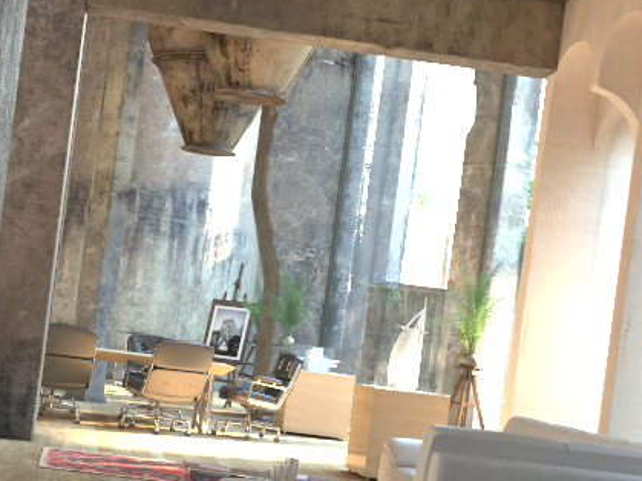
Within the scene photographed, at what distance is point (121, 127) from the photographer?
16.2 metres

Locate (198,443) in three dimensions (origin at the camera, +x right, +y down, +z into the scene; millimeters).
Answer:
(-1085, 1803, 11830)

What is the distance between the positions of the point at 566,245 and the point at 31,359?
4.23 m

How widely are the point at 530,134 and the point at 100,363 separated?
12227 millimetres

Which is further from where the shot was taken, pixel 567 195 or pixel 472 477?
pixel 567 195

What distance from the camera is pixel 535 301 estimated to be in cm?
1071

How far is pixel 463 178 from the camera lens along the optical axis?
50.1 feet

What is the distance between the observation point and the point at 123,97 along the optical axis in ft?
53.3

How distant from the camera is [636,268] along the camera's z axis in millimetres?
8824

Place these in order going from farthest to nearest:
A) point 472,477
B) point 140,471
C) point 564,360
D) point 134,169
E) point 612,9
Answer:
point 134,169 > point 564,360 > point 612,9 > point 140,471 > point 472,477

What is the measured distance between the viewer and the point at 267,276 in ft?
58.2

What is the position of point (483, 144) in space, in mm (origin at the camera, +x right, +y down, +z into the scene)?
(1752, -1027, 15145)

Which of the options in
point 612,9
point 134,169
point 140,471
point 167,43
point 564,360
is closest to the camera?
point 140,471

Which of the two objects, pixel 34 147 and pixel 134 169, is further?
pixel 134 169

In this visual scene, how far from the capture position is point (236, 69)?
14826 mm

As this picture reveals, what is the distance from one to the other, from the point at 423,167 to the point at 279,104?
26.0 m

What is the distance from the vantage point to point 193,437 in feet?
40.9

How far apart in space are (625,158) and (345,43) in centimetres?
1998

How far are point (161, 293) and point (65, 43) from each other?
1368 cm

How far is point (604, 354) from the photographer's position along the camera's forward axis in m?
28.9

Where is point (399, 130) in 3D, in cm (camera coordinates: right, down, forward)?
(163, -231, 2947)

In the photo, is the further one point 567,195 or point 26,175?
point 567,195

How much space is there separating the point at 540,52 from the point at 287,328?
249 inches
